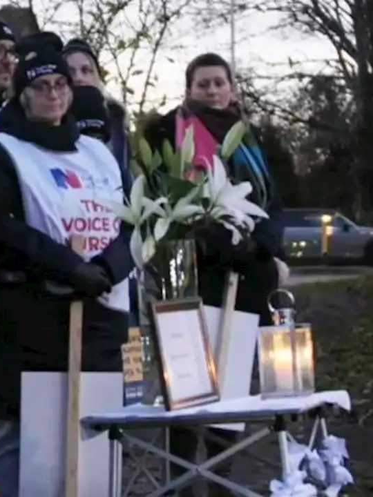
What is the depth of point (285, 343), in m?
5.31
